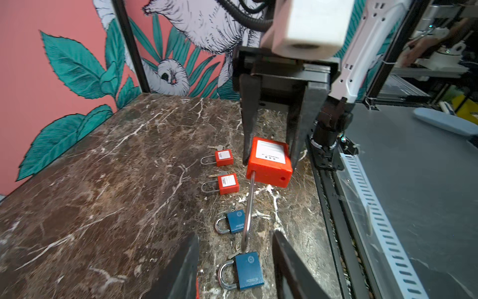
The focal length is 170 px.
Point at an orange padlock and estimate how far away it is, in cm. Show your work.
Pixel: (269, 161)
Edge pixels: (249, 157), (291, 167)
Span in pixels = sqrt((291 - 249)^2 + (167 - 157)^2) = 43 px
Physical span ≈ 3.8 cm
Distance = focal length * physical span / span in pixels = 170 * 3.8 / 43 = 15.0 cm
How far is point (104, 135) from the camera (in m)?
0.552
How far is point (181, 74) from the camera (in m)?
0.784
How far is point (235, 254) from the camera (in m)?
0.296
